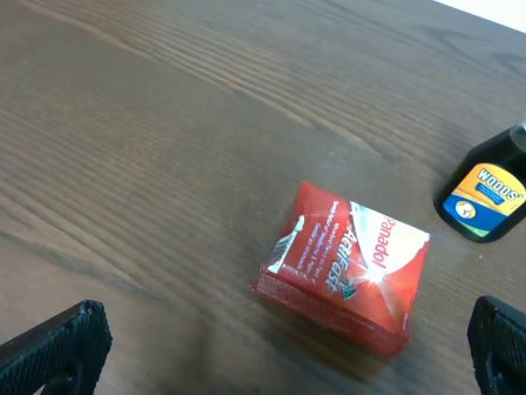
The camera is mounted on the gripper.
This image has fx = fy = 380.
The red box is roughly 8 cm across.
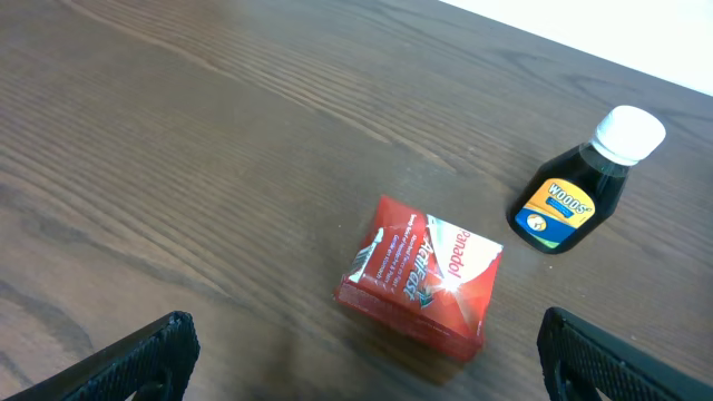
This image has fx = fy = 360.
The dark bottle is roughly 4 cm across.
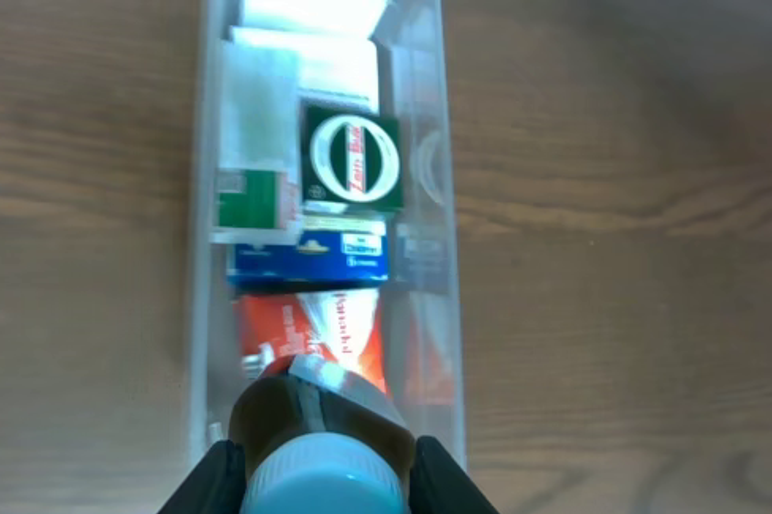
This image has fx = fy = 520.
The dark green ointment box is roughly 6 cm across.
